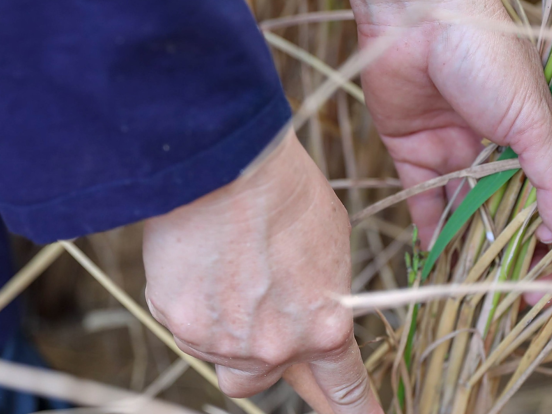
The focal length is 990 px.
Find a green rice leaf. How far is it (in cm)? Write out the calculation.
Pixel: (467, 210)
Opposite edges: (421, 280), (514, 151)
Size in pixels = √((514 − 421)² + (280 − 151)²) = 159 px
Actual size ≈ 8.0 cm
Depth = focal length × actual size / size in pixels = 990 × 8.0 / 159 = 49.8 cm
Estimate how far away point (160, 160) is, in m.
0.413
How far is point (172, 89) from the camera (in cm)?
40.8
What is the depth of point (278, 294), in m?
0.440
